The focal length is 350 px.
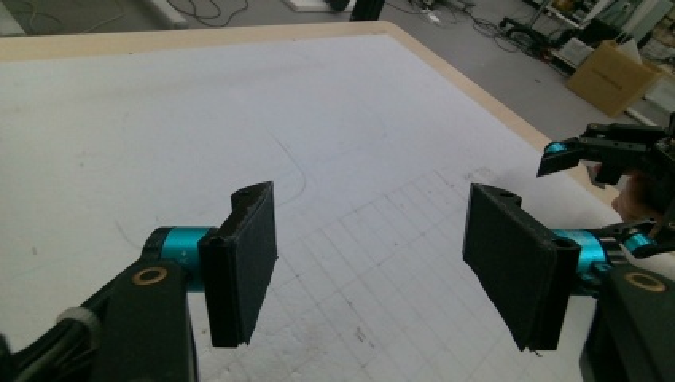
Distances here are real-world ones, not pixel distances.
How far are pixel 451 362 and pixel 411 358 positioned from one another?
3.0cm

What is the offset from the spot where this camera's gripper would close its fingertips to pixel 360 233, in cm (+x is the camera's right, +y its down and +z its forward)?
(0.9, 2.7, 16.8)

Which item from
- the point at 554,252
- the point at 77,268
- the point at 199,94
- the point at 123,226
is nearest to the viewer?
the point at 554,252

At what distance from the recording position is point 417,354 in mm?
229

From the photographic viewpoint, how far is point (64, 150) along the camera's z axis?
24.7 centimetres

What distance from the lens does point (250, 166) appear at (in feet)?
0.96

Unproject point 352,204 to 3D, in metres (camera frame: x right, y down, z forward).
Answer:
(0.013, 0.012, 0.299)

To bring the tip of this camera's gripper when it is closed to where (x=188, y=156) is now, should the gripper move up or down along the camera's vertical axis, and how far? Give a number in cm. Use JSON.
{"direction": "up", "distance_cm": 3.5}

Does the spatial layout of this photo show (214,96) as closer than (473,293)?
No

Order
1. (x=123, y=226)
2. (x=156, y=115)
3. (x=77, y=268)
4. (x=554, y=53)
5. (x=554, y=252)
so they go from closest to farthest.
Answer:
(x=554, y=252) < (x=77, y=268) < (x=123, y=226) < (x=156, y=115) < (x=554, y=53)

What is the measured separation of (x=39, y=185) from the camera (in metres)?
0.23

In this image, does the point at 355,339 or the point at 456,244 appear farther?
the point at 456,244

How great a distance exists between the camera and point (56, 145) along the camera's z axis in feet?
0.81

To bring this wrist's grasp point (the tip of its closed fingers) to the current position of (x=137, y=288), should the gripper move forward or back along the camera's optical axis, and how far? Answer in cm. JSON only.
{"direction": "back", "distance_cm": 5.2}

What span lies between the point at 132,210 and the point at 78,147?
72mm

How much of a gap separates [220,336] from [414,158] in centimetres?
32.7

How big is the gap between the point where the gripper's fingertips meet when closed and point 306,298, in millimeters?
137

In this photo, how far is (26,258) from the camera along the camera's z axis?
0.638ft

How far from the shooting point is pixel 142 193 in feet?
0.80

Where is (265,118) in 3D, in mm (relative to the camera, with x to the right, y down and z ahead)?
(-71, -71, 338)

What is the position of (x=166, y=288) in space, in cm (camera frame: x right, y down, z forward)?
(-3.1, 1.8, 6.2)

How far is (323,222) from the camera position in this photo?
0.909ft

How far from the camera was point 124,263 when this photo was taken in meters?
0.21

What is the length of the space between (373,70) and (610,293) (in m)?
0.45

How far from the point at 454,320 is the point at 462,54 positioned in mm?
2579

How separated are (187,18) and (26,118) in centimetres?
162.2
